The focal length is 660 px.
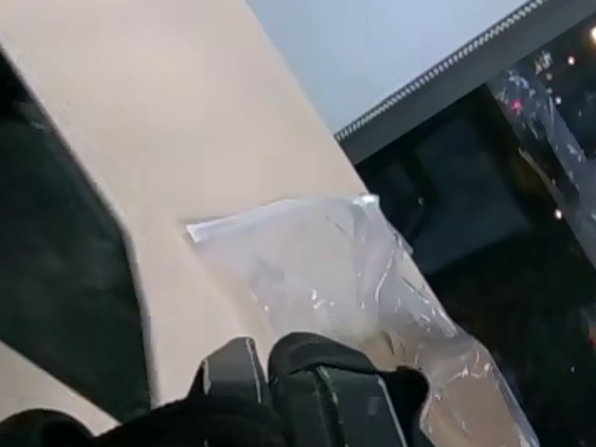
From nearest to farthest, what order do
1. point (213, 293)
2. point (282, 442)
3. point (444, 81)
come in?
point (282, 442), point (213, 293), point (444, 81)

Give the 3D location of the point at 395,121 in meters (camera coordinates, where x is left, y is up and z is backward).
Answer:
(-0.117, 0.123, -0.849)

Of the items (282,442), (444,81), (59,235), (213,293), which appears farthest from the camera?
(444,81)

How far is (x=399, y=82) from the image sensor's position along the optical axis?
84.1 centimetres

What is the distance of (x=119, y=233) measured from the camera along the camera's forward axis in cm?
10.9

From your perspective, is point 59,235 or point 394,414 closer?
point 394,414

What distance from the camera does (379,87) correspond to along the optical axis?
2.780 ft

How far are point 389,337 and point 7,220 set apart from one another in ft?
1.291

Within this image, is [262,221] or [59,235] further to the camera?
[262,221]

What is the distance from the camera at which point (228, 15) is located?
62.7 centimetres

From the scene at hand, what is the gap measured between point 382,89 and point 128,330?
2.531ft

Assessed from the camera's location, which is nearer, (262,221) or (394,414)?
(394,414)

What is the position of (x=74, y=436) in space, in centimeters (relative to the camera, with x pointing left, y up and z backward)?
(2.9, -2.7, -8.0)

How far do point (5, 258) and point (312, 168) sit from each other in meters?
0.476

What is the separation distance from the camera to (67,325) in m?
0.109

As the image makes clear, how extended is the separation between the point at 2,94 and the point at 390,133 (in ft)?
2.524

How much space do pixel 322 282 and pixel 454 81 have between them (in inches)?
17.81

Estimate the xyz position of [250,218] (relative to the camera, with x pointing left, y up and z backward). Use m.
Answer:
(0.032, 0.003, -0.443)

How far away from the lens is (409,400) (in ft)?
0.250

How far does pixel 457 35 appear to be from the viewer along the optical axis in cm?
81.6

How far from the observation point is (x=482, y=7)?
80.3 cm

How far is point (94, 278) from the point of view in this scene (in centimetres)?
10.8

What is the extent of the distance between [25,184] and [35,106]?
0.014m
